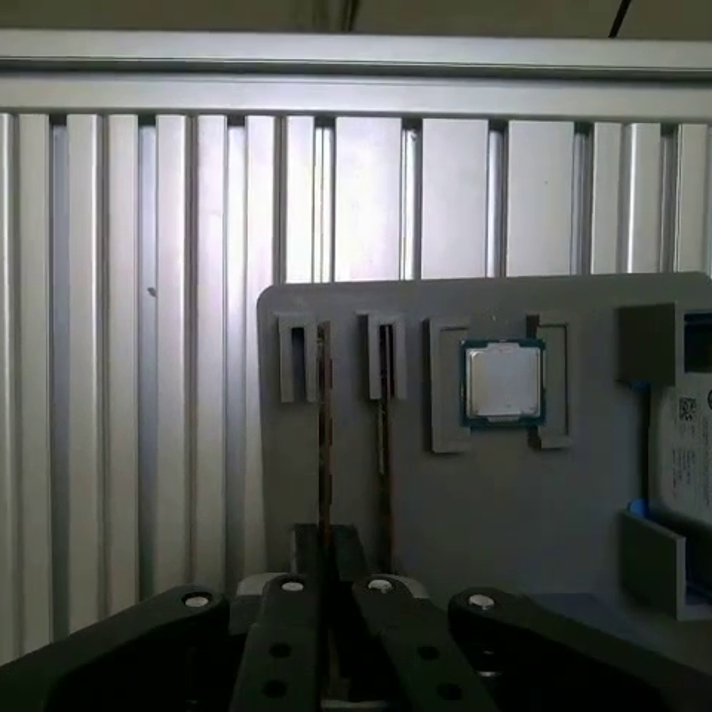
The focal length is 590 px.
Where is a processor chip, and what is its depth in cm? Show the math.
Position in the image: (503, 371)
Endpoints: (502, 340), (502, 426)
Size in the image = 426 − 340 = 86 px
True size ≈ 3.7 cm
Distance = focal length × true size ÷ size in the image = 590 × 3.7 ÷ 86 = 25.4 cm
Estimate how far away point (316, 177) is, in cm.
26.3
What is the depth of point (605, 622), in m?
0.253
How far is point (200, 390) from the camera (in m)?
0.263
